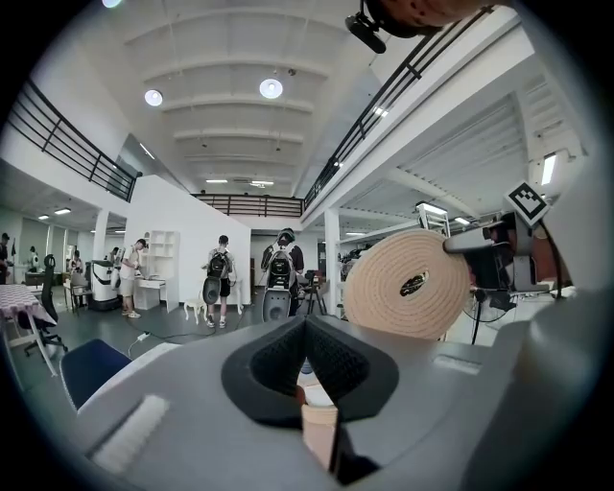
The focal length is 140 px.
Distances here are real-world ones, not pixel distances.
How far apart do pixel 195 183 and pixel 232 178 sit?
206.1cm

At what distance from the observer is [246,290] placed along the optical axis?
3.357 metres

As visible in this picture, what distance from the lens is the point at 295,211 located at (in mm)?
5705

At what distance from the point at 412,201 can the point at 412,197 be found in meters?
0.347

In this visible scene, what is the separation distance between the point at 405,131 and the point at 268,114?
5.224 metres

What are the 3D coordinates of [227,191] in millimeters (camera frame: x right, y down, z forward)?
(-4557, -3071, 7437)

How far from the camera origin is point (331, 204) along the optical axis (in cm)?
303.1

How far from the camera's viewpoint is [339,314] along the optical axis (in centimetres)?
290.2

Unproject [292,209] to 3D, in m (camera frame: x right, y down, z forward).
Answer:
(-0.608, -1.407, 5.663)

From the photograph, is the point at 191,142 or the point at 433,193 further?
the point at 191,142

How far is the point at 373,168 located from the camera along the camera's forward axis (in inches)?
67.85

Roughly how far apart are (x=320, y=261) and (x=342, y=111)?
20.528 ft

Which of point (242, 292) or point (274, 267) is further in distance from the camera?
point (242, 292)

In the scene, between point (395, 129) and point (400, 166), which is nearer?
point (395, 129)

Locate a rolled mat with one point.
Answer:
[413, 284]

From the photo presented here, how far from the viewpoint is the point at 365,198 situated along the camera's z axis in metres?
3.190

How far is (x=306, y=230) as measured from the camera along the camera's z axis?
5848mm

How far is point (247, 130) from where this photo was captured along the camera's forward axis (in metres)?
4.645
